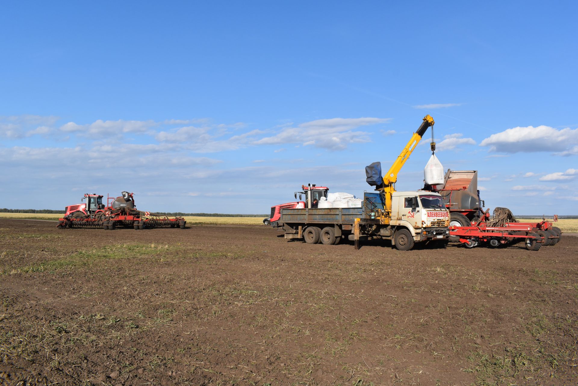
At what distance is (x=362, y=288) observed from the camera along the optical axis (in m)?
9.83

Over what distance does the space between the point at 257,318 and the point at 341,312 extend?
1.52 metres

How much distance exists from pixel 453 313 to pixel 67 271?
9.91 meters

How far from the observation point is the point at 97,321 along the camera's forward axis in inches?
273

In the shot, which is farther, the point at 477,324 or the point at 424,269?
the point at 424,269

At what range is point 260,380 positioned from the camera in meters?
4.96

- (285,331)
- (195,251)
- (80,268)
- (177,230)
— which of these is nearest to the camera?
(285,331)

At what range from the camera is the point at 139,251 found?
1669cm

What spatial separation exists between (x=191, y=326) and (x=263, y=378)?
218 cm

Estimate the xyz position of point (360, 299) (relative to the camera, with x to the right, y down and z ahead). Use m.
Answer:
(1.43, 2.12, 8.66)

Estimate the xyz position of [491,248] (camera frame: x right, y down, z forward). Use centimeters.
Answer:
(887, 245, 1902)

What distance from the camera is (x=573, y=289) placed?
10000mm

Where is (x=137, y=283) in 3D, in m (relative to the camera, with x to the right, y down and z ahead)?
(-3.59, 2.13, 10.26)

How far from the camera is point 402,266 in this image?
1338 cm

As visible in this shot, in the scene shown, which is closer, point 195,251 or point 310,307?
point 310,307

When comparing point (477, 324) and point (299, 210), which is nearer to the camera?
point (477, 324)

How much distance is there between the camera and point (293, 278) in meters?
10.9

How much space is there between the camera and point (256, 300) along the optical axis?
8.45 metres

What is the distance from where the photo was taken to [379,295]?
9008 millimetres

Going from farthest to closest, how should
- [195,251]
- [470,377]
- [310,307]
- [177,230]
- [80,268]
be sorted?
1. [177,230]
2. [195,251]
3. [80,268]
4. [310,307]
5. [470,377]

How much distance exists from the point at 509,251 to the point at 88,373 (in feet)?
57.7

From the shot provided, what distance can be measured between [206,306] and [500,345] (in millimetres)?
4904

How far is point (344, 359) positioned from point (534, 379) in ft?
7.23
